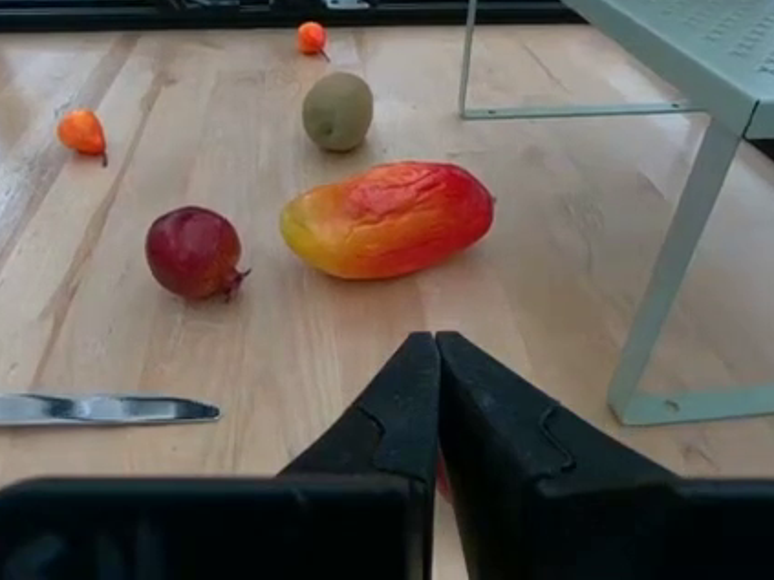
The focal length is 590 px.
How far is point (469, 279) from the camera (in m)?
0.34
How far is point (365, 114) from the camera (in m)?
0.45
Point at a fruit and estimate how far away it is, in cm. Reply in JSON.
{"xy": [374, 225], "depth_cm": 31.4}
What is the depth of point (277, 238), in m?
0.37
